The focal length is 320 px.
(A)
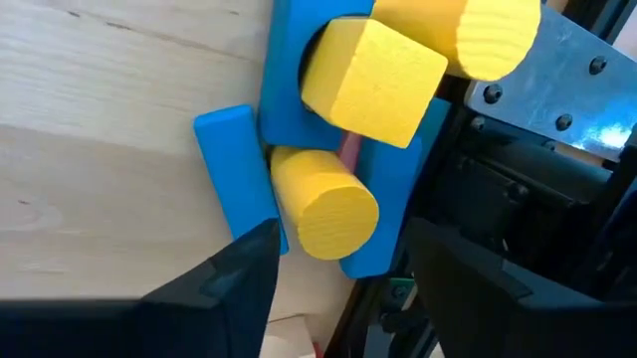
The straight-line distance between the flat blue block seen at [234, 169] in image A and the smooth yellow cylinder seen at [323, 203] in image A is 5.3 centimeters.
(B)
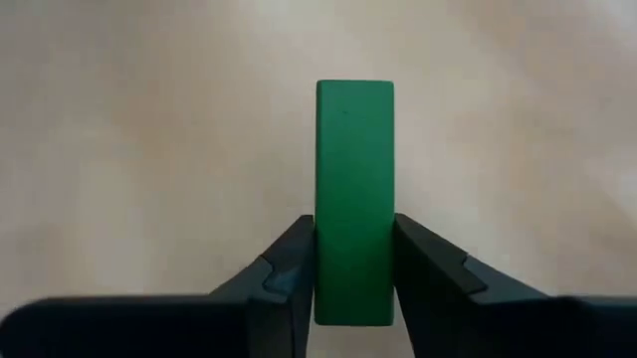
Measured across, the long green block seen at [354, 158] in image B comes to 2.3 centimeters.
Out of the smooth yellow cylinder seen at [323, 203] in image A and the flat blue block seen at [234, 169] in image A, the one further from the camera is the flat blue block.
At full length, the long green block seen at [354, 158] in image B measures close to 7.1 centimeters.
